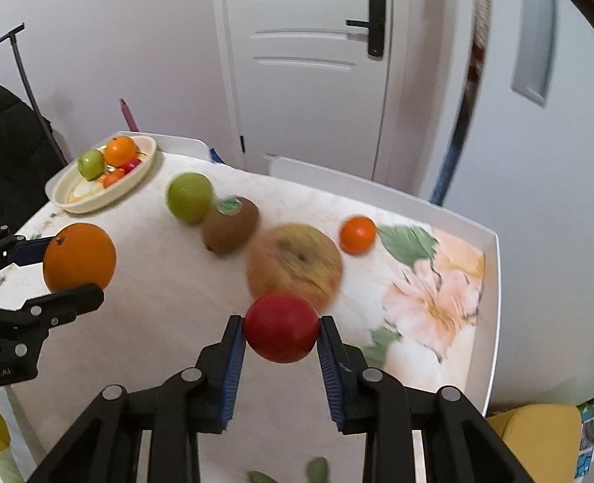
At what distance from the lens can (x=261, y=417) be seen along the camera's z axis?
14.9 cm

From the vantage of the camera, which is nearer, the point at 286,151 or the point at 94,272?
the point at 94,272

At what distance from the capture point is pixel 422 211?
252 millimetres

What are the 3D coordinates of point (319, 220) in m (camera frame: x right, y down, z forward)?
(0.024, -0.022, 0.279)

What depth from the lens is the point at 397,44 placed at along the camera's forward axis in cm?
73.2

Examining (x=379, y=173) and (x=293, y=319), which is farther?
(x=379, y=173)

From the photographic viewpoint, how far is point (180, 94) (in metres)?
0.982

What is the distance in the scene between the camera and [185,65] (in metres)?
0.925

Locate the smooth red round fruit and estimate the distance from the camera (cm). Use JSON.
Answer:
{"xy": [282, 328], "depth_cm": 10.5}

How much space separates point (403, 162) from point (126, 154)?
1064 millimetres

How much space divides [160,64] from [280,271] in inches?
44.57

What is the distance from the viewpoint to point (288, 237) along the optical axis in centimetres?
17.9

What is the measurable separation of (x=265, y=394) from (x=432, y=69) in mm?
1080

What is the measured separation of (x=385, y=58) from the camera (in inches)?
31.58

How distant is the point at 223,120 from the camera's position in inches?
51.59

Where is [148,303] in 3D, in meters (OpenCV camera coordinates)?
(-0.133, 0.054, 0.208)

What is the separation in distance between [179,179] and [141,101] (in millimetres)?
897

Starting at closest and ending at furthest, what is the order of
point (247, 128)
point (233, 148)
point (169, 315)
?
point (169, 315) → point (247, 128) → point (233, 148)
